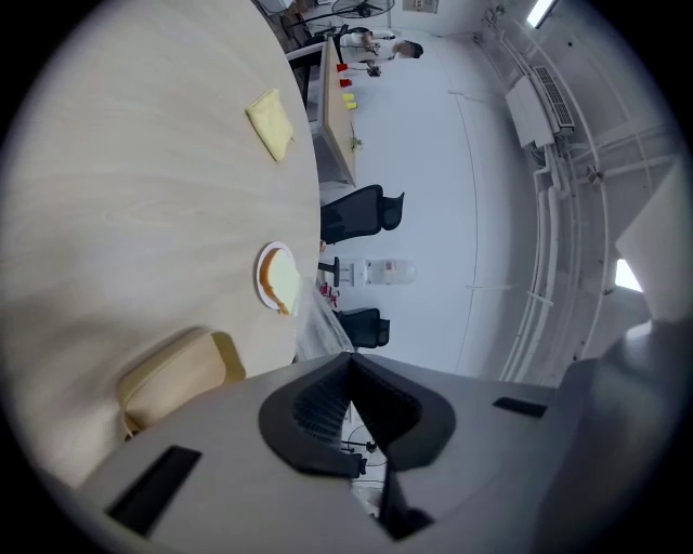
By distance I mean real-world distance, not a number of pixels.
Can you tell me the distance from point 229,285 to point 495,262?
89.79 inches

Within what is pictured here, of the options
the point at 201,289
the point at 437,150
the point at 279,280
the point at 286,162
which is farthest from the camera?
the point at 437,150

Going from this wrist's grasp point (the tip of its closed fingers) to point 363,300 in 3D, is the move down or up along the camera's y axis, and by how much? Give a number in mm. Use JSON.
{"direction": "down", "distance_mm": 215}

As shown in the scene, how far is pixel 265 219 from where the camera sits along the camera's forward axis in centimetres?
31.0

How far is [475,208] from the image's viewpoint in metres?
1.436

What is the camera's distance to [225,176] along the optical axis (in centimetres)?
19.8

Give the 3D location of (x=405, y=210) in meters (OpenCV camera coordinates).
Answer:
(0.609, -0.677, 1.564)

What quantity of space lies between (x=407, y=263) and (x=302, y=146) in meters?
1.323

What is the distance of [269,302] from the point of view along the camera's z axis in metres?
0.314

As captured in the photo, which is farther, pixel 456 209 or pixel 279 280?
pixel 456 209

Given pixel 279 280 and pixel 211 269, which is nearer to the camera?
pixel 211 269

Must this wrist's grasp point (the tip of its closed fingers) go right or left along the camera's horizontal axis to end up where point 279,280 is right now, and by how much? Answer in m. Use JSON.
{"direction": "left", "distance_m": 0.144}

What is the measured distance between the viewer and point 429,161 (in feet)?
4.703

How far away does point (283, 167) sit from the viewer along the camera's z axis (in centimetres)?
34.7

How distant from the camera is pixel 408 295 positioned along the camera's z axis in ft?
5.574

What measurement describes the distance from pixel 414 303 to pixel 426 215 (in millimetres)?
945

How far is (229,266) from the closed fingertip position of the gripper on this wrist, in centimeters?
23.5

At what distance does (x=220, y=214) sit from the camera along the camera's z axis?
0.201 meters

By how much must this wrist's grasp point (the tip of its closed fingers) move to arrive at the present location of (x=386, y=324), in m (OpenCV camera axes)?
(0.418, 0.466, 1.583)

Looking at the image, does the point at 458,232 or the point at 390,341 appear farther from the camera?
the point at 390,341

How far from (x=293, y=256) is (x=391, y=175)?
1.599m

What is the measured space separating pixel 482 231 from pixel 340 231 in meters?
1.583

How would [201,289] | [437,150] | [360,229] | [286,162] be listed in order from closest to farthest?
[201,289], [286,162], [360,229], [437,150]

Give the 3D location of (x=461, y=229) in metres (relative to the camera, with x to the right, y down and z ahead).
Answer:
(1.232, -0.493, 1.502)

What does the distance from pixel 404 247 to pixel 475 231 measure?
0.846 meters

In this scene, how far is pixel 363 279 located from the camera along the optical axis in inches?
61.18

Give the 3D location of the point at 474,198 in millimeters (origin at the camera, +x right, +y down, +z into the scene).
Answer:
(1405, -850, 1420)
